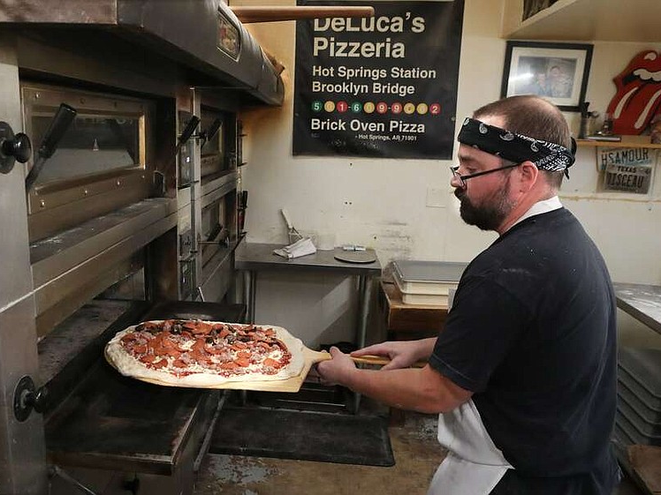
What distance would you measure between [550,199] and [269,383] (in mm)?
971

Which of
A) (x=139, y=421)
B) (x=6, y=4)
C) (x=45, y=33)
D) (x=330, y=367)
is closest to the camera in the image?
(x=6, y=4)

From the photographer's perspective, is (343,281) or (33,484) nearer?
(33,484)

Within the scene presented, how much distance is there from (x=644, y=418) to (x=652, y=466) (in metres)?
0.27

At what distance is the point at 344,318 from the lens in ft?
12.1

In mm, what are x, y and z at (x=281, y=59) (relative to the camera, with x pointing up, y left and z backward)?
(1179, 307, -3354)

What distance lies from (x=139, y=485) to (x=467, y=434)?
938 mm

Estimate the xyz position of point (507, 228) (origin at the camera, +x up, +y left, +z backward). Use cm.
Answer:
(5, -47, -142)

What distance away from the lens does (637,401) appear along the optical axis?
2.77 m

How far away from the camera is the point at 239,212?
3457 mm

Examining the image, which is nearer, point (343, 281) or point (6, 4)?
point (6, 4)

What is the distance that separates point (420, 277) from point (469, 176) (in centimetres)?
169

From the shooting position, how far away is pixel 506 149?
4.50ft

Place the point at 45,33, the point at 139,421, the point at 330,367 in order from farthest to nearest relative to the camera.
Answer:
the point at 330,367 → the point at 139,421 → the point at 45,33

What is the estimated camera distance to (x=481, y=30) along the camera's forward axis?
10.8 feet

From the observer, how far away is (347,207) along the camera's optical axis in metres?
3.54

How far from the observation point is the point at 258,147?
3.47m

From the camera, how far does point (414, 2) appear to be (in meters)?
3.23

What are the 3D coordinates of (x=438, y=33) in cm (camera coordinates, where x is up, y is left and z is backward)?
(132, -66, -327)

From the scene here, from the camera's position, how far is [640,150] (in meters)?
3.38

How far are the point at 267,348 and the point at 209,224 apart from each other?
3.80 ft

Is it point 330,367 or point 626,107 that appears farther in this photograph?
point 626,107

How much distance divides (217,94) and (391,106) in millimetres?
1215
